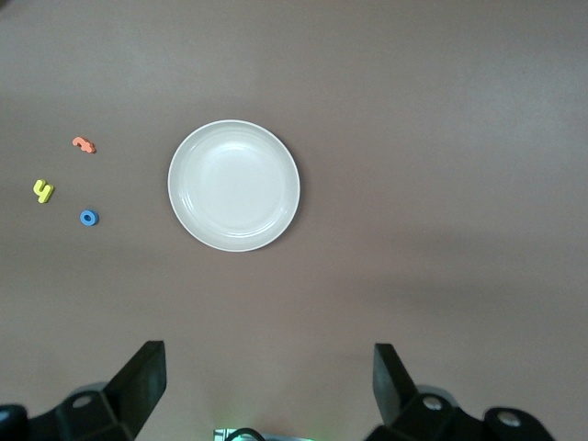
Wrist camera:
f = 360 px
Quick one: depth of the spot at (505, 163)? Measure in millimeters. 530 mm
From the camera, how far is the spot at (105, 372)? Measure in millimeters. 649 mm
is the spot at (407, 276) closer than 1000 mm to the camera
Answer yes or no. Yes
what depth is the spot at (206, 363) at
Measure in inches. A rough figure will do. 25 in
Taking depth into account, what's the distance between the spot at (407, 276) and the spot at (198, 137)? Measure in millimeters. 391 mm
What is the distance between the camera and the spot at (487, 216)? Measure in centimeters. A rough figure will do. 55 cm
